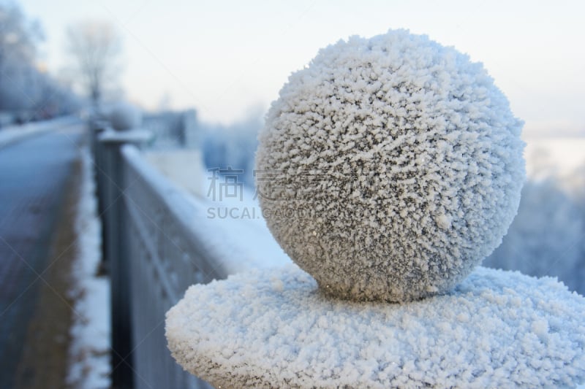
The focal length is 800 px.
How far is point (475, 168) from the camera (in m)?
1.265
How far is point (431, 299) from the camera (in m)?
1.315
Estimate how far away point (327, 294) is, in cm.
134.5
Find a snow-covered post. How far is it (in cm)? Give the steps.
Pixel: (118, 245)
Endpoints: (115, 131), (122, 387)
Apparent span = √((122 − 115)² + (387 − 131)²) = 256 px
True span ≈ 100.0 cm
Depth = focal length × true span / apparent span = 800 × 100.0 / 256 = 312.5 cm
